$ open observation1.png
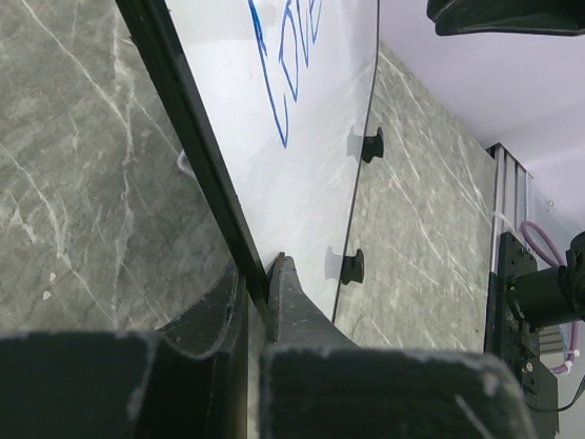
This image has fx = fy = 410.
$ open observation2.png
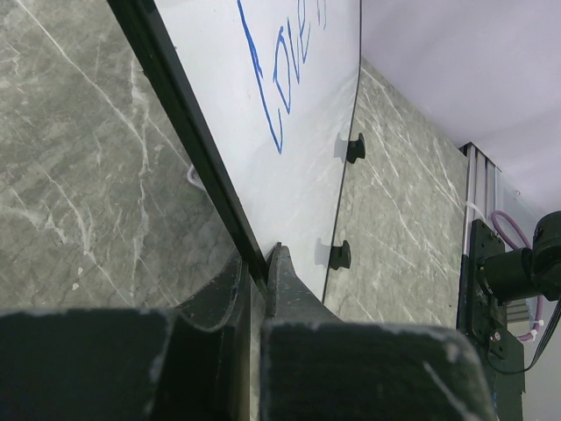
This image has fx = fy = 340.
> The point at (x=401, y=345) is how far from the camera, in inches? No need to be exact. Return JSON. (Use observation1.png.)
{"result_in": 14}
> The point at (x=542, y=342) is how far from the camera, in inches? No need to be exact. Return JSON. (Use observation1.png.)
{"result_in": 20}
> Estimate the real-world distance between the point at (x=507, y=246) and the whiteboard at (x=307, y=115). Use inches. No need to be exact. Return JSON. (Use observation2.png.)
{"result_in": 21}
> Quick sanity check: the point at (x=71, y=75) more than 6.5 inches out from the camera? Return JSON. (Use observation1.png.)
{"result": true}
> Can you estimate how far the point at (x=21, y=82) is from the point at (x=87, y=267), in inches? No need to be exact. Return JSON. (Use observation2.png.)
{"result_in": 6}
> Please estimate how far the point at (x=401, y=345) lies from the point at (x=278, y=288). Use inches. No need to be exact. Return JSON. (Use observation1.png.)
{"result_in": 11}
